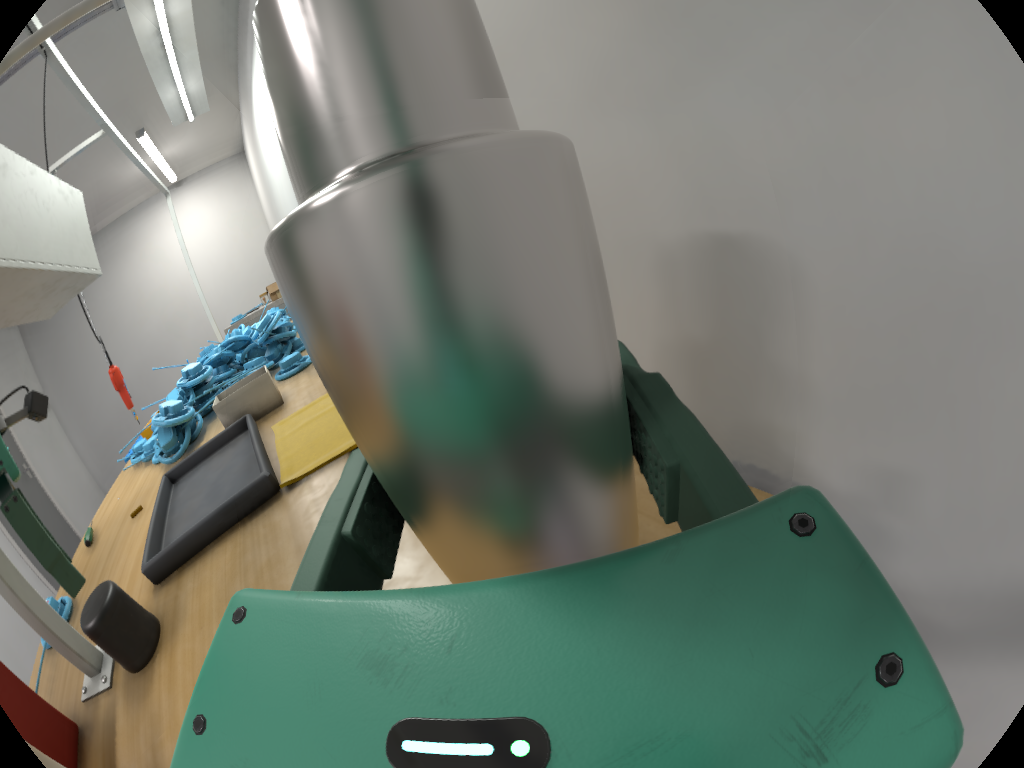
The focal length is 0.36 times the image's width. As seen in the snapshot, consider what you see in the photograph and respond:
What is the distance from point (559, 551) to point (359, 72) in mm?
109

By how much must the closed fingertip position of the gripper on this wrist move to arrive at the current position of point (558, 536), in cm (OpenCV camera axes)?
(1.4, 3.4, -6.7)

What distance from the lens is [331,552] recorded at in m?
0.073

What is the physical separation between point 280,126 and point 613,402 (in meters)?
0.094

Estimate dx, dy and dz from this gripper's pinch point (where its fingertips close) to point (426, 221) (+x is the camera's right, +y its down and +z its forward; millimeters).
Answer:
(-9, -24, -99)

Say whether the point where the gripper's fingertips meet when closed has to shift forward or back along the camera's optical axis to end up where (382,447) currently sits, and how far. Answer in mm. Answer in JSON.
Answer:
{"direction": "back", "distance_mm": 77}

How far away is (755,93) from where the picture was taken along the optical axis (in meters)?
0.101

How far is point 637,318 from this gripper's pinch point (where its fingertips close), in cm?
13.5

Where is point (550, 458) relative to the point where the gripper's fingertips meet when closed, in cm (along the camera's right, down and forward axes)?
(1.1, 1.3, -7.6)

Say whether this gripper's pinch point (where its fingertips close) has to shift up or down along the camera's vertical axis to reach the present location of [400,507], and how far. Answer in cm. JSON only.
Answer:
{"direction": "down", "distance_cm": 3.0}

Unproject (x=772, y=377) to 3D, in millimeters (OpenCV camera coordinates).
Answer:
(150, -4, 173)

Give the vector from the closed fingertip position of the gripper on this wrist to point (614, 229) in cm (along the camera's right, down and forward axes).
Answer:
(6.9, -10.0, 6.6)

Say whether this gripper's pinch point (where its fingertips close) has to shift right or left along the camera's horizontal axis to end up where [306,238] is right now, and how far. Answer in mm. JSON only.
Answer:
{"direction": "left", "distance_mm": 29}

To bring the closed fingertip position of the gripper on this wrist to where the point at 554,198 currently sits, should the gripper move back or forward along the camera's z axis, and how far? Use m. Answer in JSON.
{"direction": "back", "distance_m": 0.091}

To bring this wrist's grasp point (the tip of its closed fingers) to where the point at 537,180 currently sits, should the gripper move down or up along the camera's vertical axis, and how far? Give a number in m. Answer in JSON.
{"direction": "up", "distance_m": 0.034}

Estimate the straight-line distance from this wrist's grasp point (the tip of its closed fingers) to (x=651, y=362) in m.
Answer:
0.144

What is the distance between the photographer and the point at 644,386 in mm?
97

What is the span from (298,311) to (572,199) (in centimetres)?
5.4

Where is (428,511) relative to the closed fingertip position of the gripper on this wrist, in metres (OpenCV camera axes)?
(-0.015, 0.027, -0.070)

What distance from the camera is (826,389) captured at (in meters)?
0.146
